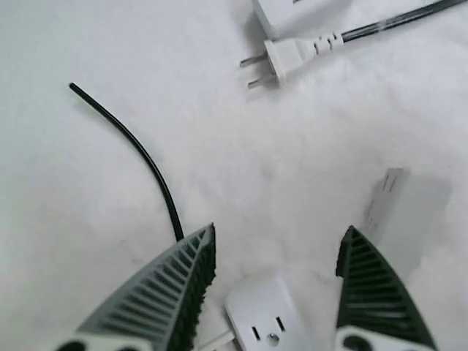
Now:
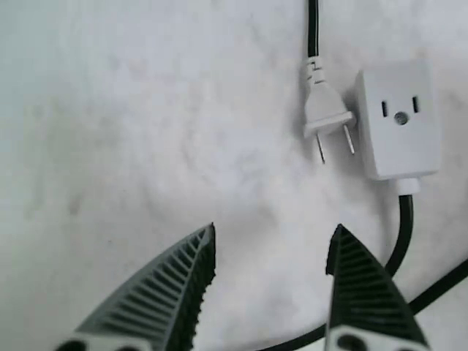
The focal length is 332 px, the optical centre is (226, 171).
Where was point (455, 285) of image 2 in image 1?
out of view
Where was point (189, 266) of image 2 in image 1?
on the gripper
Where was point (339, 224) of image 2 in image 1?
on the gripper
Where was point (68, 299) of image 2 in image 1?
out of view
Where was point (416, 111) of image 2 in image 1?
[281, 328]
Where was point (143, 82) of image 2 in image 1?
[59, 335]
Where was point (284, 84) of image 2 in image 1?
hidden
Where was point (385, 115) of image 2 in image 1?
[259, 337]
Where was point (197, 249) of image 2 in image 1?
on the gripper
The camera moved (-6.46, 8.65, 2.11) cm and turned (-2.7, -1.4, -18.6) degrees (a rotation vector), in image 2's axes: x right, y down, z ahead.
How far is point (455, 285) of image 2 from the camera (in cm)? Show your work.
In image 1: out of view, so can't triangulate
Depth by eye ≈ 13.3 cm
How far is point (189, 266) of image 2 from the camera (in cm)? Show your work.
In image 1: it moves with the camera, so can't triangulate
Depth by eye ≈ 10.3 cm
